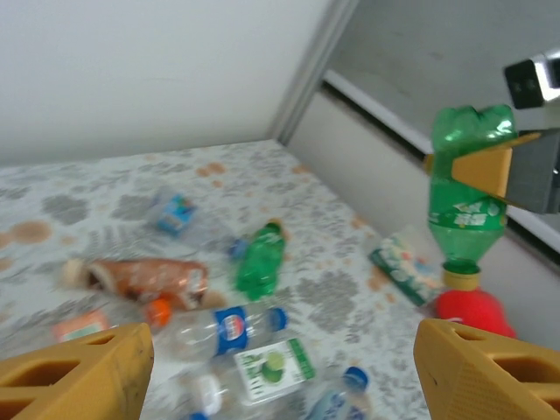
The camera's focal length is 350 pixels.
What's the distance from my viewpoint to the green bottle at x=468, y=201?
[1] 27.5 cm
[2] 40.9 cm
1
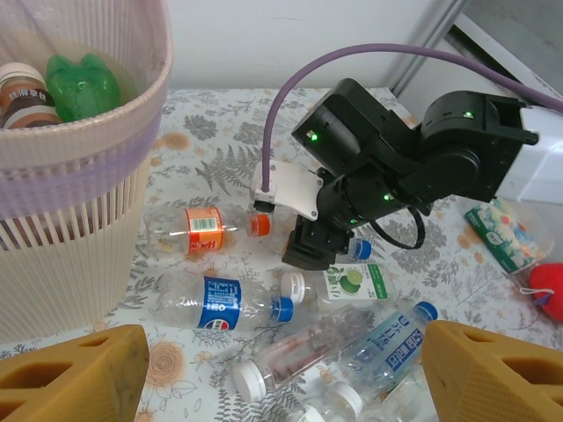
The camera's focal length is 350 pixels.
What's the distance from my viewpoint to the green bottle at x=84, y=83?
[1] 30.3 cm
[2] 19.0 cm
1
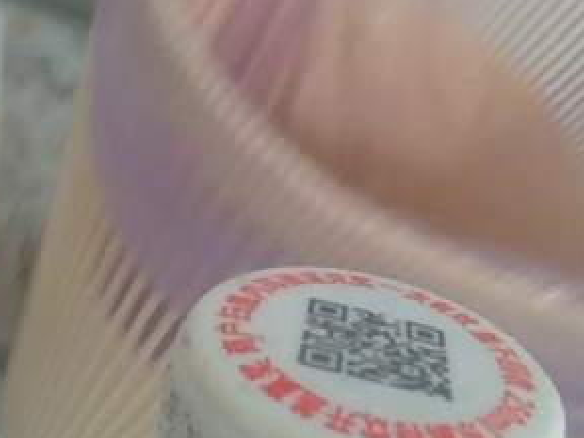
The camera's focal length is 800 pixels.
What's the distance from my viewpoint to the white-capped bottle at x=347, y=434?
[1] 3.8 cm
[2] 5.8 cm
2
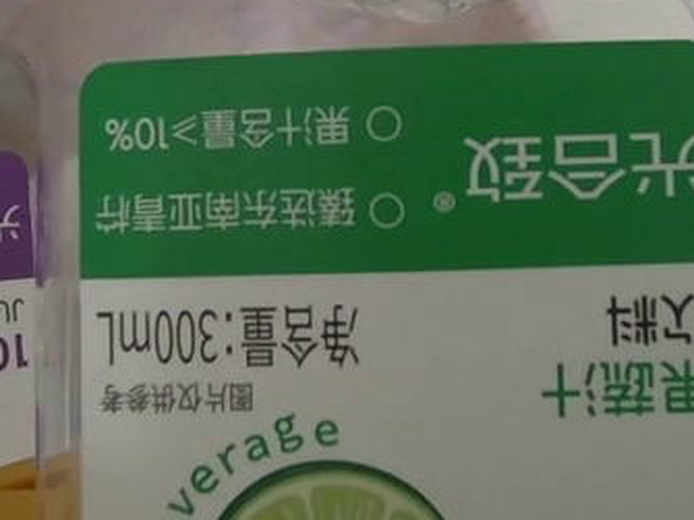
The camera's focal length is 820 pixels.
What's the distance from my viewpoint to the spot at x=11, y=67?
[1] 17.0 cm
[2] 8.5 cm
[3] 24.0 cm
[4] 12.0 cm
4
